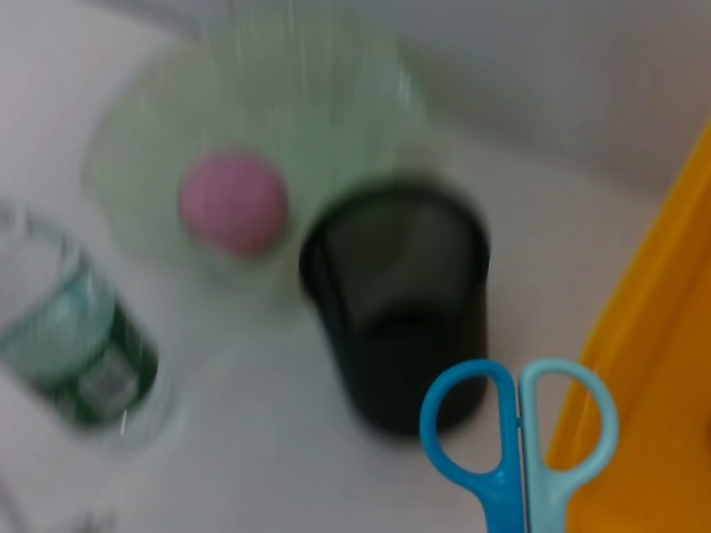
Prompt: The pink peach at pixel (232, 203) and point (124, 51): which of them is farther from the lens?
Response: point (124, 51)

